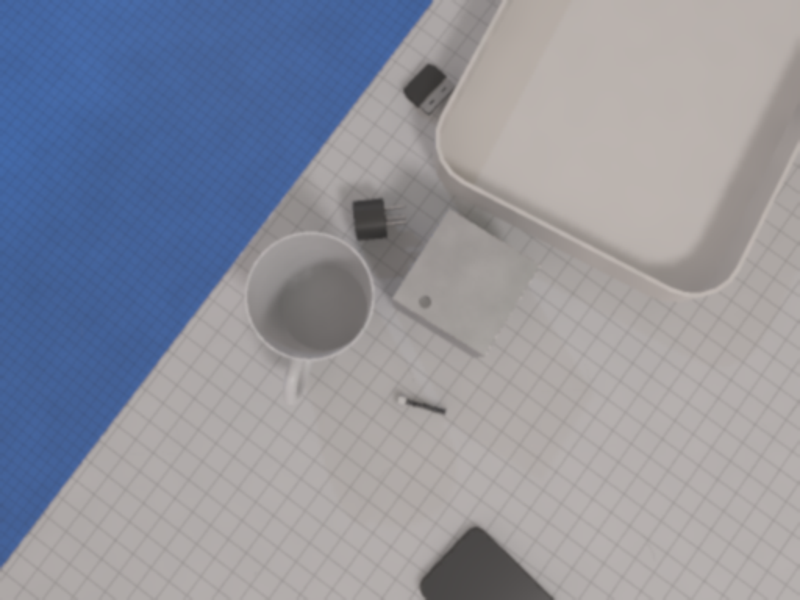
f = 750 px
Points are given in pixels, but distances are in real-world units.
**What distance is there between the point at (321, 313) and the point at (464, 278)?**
0.14 metres

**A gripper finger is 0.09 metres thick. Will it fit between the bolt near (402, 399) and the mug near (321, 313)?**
No

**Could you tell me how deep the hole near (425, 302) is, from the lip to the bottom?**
0.01 metres

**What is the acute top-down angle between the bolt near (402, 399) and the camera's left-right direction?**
15°

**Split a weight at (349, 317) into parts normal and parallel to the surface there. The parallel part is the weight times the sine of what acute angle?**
0°

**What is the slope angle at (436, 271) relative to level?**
0°

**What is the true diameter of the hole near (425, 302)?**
0.01 metres

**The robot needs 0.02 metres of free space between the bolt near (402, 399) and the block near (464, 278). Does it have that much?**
Yes

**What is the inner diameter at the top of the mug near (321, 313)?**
0.09 metres

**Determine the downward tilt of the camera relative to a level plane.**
85°

